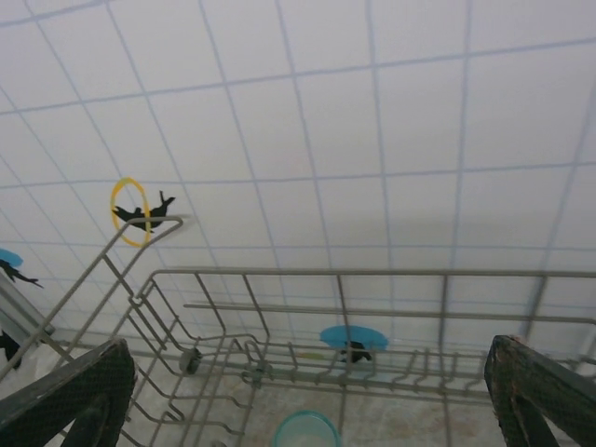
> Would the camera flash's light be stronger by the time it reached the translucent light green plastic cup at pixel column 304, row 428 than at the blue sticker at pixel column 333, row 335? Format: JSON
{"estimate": "yes"}
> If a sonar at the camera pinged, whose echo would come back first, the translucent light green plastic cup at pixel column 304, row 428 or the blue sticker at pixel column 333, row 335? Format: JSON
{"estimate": "the translucent light green plastic cup"}
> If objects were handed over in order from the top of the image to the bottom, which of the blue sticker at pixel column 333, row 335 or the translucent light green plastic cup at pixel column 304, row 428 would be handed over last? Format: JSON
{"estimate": "the translucent light green plastic cup"}
